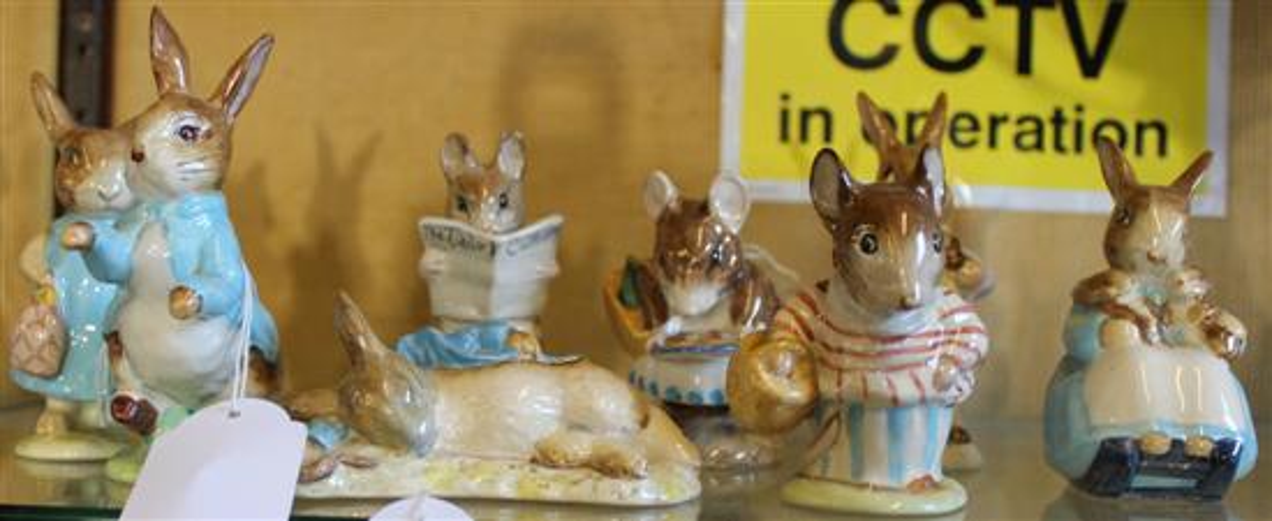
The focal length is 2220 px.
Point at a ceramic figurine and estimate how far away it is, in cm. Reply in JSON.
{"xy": [179, 251], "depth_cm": 51.8}
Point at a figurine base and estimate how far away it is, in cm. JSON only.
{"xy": [505, 480], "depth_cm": 50.2}
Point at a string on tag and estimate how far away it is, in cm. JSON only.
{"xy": [243, 343], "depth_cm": 51.0}
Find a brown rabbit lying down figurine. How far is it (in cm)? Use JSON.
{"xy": [489, 429], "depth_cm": 51.3}
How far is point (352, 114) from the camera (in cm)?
64.5
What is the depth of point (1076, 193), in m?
0.631
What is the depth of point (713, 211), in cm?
56.6
